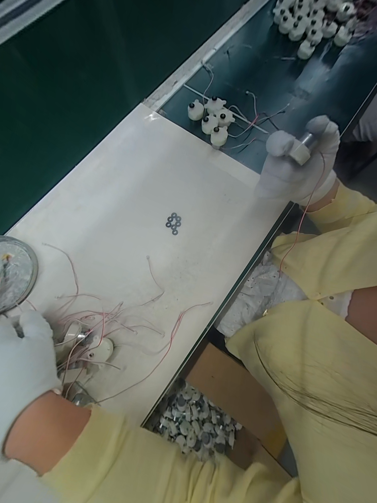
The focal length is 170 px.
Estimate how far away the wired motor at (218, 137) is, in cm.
33.9
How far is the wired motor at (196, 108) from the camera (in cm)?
35.4
